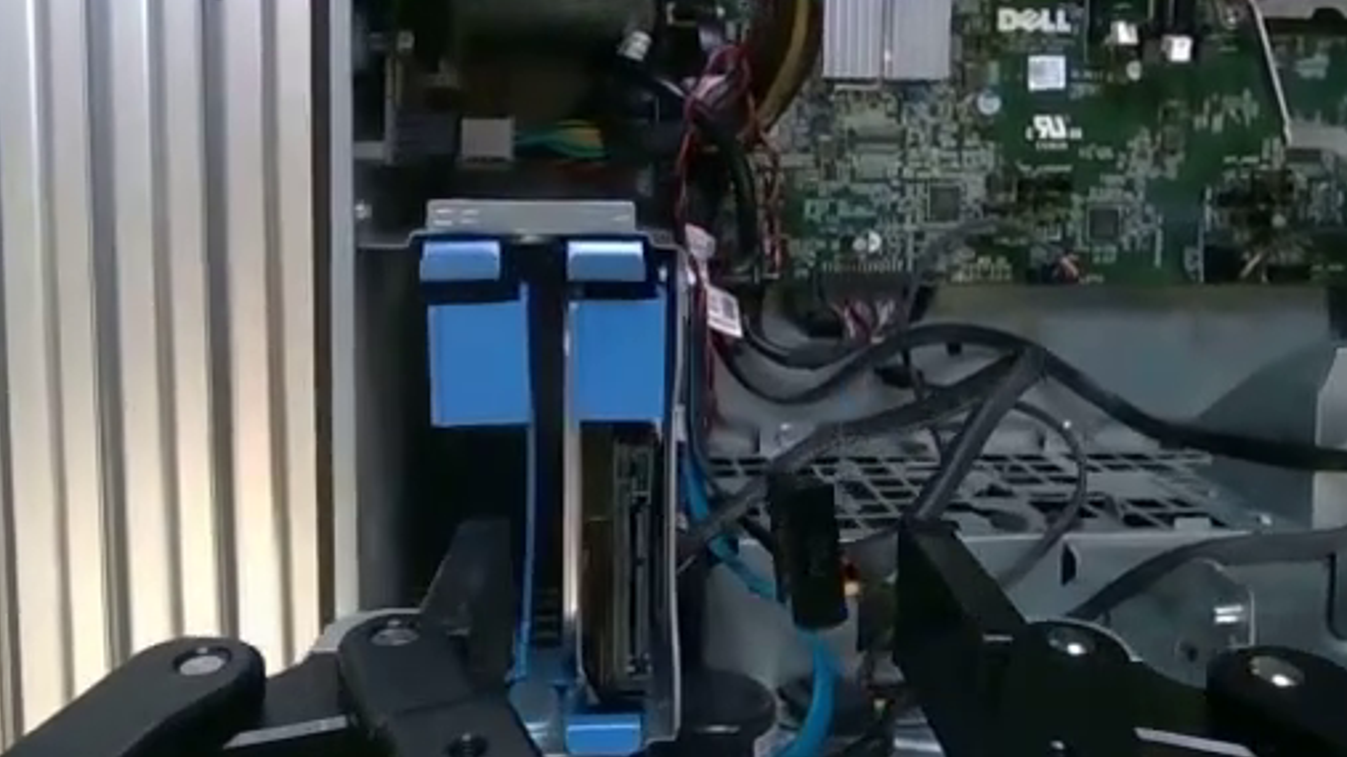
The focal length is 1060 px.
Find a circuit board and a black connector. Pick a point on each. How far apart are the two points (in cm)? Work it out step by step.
Circuit board: at (1090, 160), depth ≈ 37.0 cm
Black connector: at (801, 500), depth ≈ 17.4 cm
Gap in the image plane ≈ 15.3 cm
Depth gap = 37.0 - 17.4 = 19.6 cm
Straight-line distance = √(gap in the image plane² + depth gap²) = √(15.3² + 19.6²) = 24.9 cm
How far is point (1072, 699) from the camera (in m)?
0.092
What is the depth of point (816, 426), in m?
0.379
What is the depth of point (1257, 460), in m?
0.308
